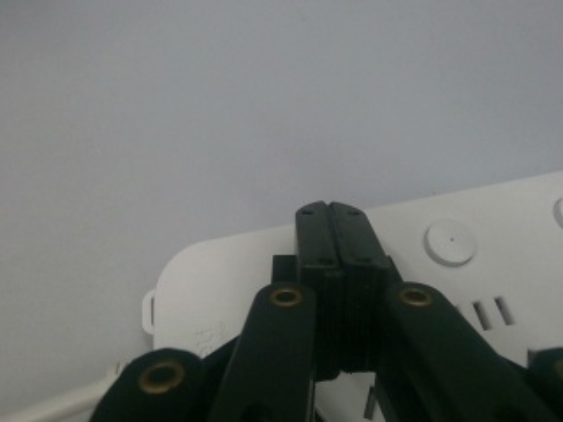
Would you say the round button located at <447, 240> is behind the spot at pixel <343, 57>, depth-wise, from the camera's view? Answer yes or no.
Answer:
no
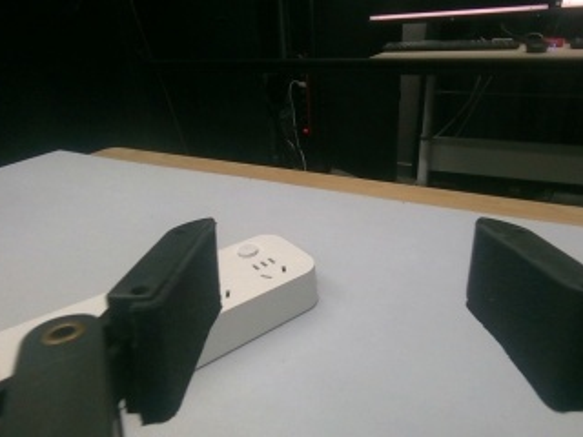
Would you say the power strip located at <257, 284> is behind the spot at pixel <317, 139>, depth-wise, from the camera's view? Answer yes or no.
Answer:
no
